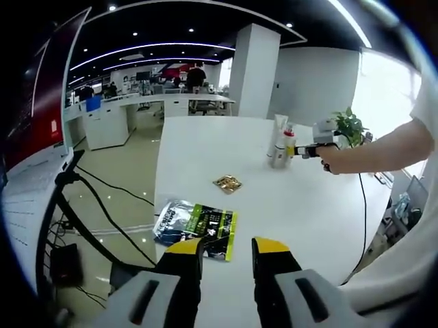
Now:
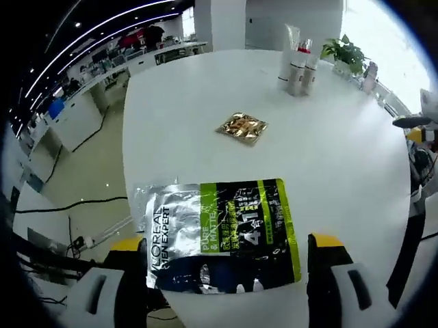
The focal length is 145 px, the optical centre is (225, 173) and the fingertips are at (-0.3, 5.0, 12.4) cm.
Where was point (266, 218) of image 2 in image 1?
[220, 226]
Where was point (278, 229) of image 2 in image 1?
[225, 232]
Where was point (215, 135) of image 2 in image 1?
[211, 184]
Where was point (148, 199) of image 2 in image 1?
[166, 203]
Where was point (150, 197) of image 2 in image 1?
[168, 202]
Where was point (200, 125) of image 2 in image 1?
[204, 176]
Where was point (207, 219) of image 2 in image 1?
[192, 218]
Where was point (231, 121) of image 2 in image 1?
[223, 178]
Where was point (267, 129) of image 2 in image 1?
[241, 188]
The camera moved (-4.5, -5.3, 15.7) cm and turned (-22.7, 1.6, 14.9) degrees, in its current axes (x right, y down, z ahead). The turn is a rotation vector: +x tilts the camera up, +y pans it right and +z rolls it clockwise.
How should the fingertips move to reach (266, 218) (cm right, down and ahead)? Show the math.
Match in image 1: (220, 226)
Lens distortion: small
Corrected for the turn = (220, 226) rotated by (22.7, -1.6, -14.9) degrees = (222, 167)
Shift in y = 167 - 218 = -51 px
Pixels from centre = 167 - 173 = -6 px
Depth = (focal length · move down - pixels from centre · move ahead) / shift = (145 · (-5.3) - (-6) · 15.7) / (-51) = (-768.5 - (-94.2)) / (-51) = -674.3 / (-51) = 13.2 cm
Right of the camera ≈ 3.9 cm
Down from the camera ≈ 4.4 cm
From the fingertips = (right, down, depth) - fingertips = (3.9, 4.4, 13.2) - (-0.3, 5.0, 12.4) = (4.2, -0.6, 0.8) cm
Would the fingertips close on that exact spot? maybe
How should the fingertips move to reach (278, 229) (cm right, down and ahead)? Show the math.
Match in image 1: (225, 232)
Lens distortion: small
Corrected for the turn = (225, 232) rotated by (22.7, -1.6, -14.9) degrees = (228, 171)
Shift in y = 171 - 229 = -58 px
Pixels from centre = 171 - 173 = -2 px
Depth = (focal length · move down - pixels from centre · move ahead) / shift = (145 · (-5.3) - (-2) · 15.7) / (-58) = (-768.5 - (-31.4)) / (-58) = -737.1 / (-58) = 12.7 cm
Right of the camera ≈ 5.1 cm
Down from the camera ≈ 5.5 cm
From the fingertips = (right, down, depth) - fingertips = (5.1, 5.5, 12.7) - (-0.3, 5.0, 12.4) = (5.4, 0.5, 0.3) cm
Would the fingertips close on that exact spot? no
